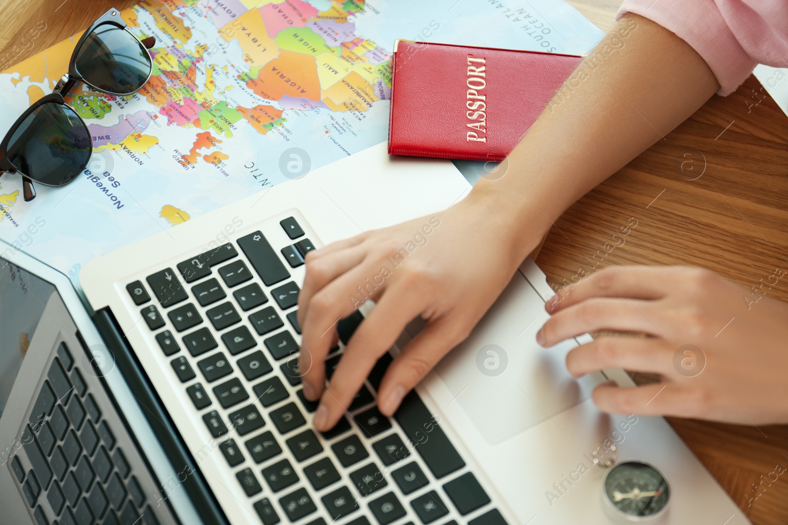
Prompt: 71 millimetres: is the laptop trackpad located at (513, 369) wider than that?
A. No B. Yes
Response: B

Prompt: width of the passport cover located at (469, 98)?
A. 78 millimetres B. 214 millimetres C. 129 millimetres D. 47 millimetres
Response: A

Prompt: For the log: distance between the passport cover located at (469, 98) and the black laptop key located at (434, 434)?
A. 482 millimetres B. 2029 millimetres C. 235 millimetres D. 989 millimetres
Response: C

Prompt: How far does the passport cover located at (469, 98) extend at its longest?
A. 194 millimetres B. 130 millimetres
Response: B

